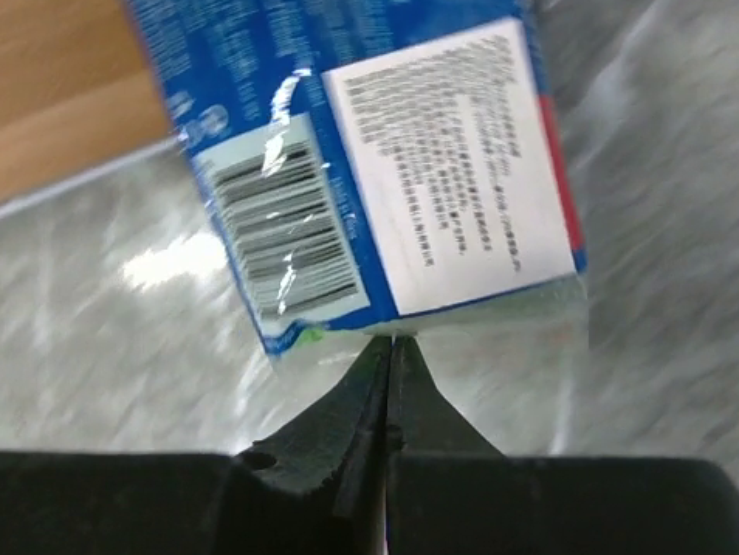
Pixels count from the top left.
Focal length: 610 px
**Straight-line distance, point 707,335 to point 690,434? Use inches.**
Close to 1.2in.

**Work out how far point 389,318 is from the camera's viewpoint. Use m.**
Looks like 0.126m.

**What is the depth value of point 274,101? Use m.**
Around 0.121m.

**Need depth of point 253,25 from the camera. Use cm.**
Depth: 12.0cm.

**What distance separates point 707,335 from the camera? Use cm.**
I'd say 17.6cm.

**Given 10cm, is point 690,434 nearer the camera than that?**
No.

